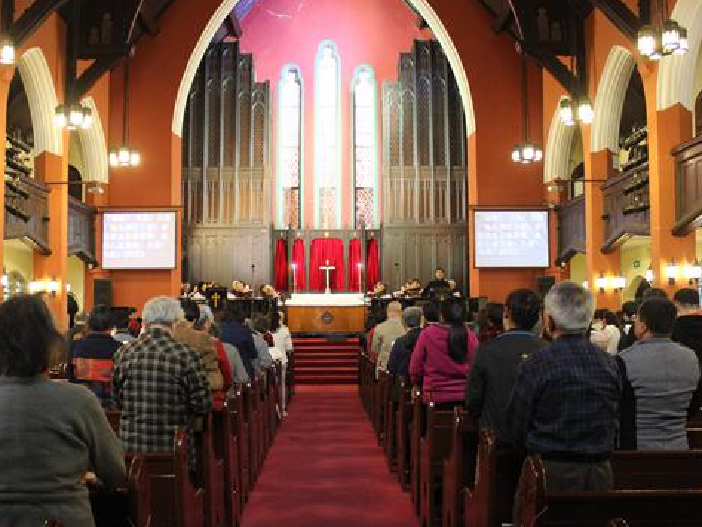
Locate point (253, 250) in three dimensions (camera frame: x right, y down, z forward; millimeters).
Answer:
(-2419, -329, 21155)

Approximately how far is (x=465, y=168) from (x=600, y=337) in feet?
49.7

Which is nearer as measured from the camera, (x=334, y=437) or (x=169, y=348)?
(x=169, y=348)

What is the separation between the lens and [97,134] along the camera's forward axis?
17.8 m

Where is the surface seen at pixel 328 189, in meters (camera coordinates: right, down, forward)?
(-0.59, -1.94, 22.55)

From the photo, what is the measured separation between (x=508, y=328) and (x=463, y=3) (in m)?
15.6

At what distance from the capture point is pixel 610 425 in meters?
3.01

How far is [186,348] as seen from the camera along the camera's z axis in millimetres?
3977

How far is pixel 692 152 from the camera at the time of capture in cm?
1164

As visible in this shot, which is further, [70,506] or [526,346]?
[526,346]

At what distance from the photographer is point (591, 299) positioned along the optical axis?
3075 millimetres

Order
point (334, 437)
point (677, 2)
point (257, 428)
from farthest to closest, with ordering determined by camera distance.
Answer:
point (677, 2), point (334, 437), point (257, 428)

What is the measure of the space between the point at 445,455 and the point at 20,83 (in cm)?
1421

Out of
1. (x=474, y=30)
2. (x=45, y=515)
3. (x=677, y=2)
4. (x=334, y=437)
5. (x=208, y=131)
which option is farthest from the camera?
(x=208, y=131)

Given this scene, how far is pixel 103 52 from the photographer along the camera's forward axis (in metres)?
15.7

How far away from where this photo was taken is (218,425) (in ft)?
17.4

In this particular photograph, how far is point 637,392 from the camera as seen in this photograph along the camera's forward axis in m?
3.58

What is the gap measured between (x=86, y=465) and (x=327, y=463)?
5.78 meters

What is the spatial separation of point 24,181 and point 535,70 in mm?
10699

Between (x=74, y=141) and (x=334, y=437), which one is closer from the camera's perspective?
(x=334, y=437)

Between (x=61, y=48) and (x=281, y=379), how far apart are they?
817 centimetres

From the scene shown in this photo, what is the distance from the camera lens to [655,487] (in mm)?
3413

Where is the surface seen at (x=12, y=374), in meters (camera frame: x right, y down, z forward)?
(-0.94, 0.31, 2.35)
